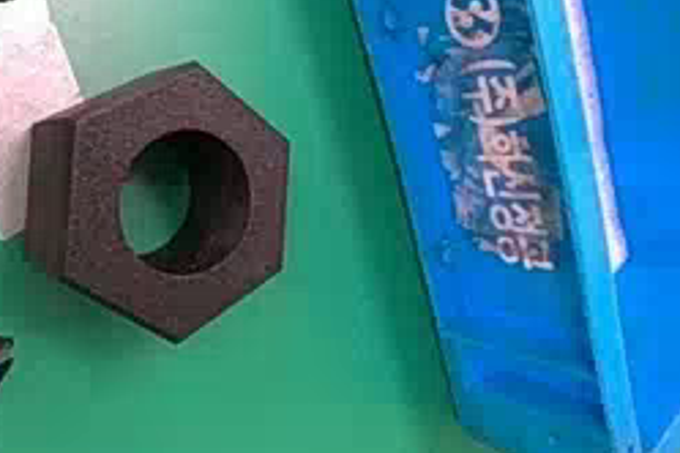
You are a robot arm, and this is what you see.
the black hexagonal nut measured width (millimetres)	93
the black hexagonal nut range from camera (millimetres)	201
